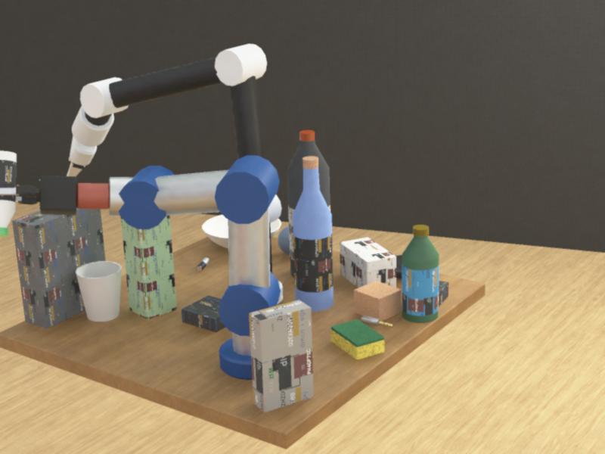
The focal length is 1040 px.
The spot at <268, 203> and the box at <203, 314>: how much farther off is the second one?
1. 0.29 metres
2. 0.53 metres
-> 1
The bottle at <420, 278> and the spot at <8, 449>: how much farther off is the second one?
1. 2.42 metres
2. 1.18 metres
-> 2
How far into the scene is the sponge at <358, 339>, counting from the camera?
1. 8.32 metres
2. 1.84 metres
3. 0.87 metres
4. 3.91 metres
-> 2
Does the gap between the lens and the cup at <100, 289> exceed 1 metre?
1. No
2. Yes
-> 2
